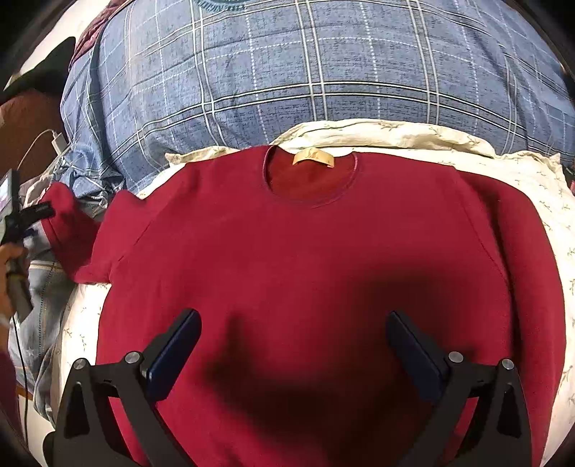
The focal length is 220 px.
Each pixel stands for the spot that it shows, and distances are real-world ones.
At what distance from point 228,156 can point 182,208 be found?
103 millimetres

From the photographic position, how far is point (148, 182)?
347 millimetres

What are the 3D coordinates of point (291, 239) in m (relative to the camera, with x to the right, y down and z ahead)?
(0.001, -0.003, 0.143)

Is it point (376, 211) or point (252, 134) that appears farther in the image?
point (252, 134)

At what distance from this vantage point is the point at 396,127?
22.6 cm

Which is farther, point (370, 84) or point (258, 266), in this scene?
point (370, 84)

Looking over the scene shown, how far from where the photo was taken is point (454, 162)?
0.662 ft

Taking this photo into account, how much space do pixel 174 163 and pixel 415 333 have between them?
375 millimetres

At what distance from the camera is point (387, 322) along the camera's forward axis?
9.9 cm

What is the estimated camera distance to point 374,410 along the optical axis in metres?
0.08

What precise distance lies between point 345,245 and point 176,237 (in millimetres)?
127

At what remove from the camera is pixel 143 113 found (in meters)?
0.26

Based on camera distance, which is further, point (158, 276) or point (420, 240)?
point (158, 276)

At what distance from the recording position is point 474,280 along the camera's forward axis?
0.10 m

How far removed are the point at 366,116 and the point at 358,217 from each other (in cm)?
18.1

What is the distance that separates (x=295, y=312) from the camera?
117 mm

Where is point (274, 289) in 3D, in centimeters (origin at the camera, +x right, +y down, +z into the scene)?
(-1.0, 2.6, 12.7)

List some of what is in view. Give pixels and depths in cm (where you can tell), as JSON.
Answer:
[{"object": "cream leaf-print sheet", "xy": [539, 187]}, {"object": "big blue plaid pillow", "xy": [306, 72], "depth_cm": 21.6}, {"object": "dark red sweater", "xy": [306, 259], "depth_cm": 13.3}]
